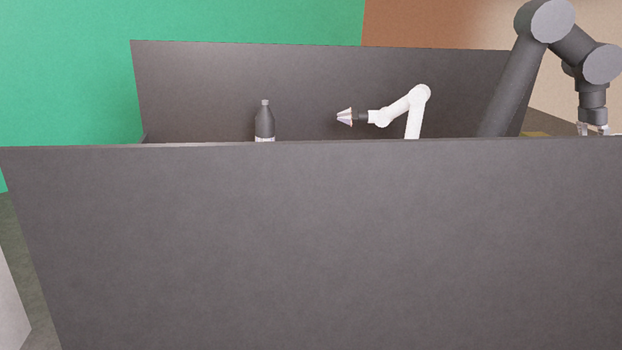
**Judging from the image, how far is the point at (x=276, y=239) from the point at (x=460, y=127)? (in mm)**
1525 mm

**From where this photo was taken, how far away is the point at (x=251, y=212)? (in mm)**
826 mm

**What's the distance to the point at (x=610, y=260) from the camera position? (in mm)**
1126 mm

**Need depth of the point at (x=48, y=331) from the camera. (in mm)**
1697 mm

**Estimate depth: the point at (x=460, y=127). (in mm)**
2034 mm

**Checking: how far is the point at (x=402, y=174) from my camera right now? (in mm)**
856 mm

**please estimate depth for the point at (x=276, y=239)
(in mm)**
869 mm

